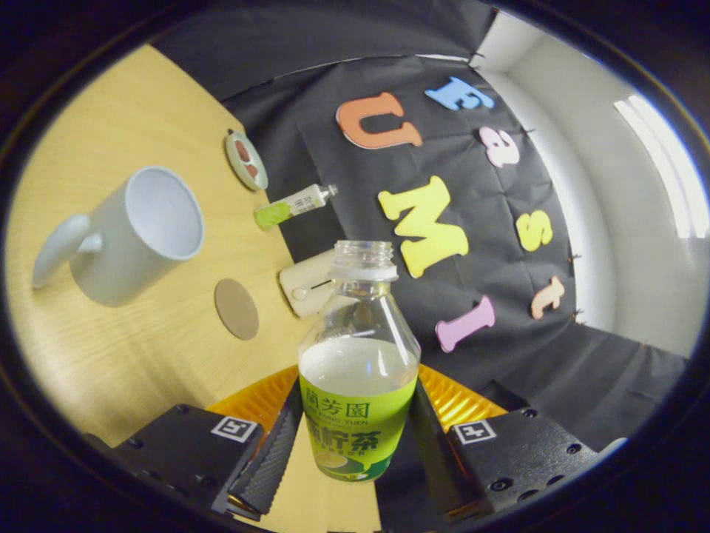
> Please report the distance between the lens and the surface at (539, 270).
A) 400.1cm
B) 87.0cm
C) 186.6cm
B
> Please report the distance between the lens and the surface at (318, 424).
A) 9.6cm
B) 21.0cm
A
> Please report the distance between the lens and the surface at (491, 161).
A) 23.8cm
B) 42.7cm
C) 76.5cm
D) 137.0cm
C
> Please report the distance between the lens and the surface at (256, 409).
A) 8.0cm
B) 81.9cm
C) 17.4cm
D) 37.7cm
A
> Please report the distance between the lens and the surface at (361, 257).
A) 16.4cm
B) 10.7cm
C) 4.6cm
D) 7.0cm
B
